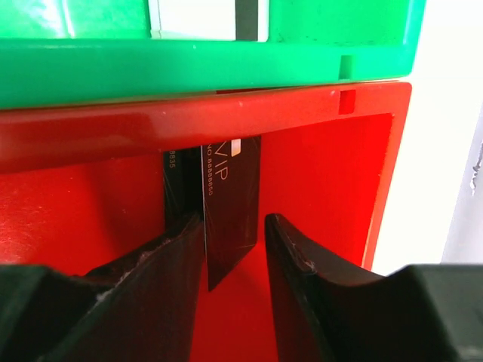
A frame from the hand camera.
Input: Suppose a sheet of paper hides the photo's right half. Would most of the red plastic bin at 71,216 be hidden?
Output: no
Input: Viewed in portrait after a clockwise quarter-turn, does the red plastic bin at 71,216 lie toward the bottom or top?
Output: top
